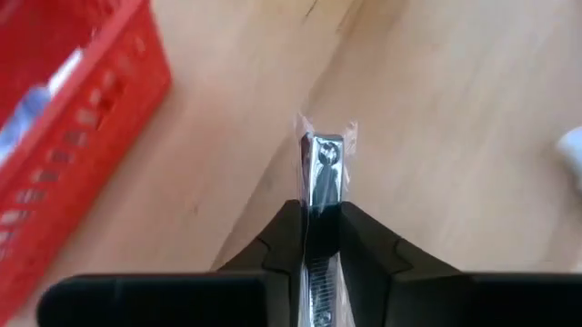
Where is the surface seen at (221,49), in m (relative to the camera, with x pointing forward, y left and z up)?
(0.143, 0.035, 0.057)

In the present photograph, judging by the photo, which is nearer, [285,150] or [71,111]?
[71,111]

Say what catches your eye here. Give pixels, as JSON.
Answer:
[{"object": "red mesh basket", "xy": [63, 136]}]

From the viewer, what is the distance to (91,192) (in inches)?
4.90

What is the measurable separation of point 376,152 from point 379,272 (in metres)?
0.083

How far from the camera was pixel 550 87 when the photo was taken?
145 mm

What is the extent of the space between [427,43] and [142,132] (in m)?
0.146

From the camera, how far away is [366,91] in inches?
5.59

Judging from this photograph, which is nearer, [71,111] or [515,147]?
[71,111]

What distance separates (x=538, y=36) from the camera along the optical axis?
150 millimetres

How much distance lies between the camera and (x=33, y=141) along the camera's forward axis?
3.19 inches

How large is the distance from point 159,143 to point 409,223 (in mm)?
119

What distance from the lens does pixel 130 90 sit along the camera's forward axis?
110mm

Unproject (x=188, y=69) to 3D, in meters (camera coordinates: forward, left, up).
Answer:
(0.141, 0.050, 0.047)

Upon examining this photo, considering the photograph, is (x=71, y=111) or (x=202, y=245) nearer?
(x=71, y=111)

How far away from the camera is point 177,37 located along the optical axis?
0.144 m

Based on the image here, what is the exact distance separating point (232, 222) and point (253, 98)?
5.9cm

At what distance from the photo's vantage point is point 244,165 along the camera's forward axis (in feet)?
0.440
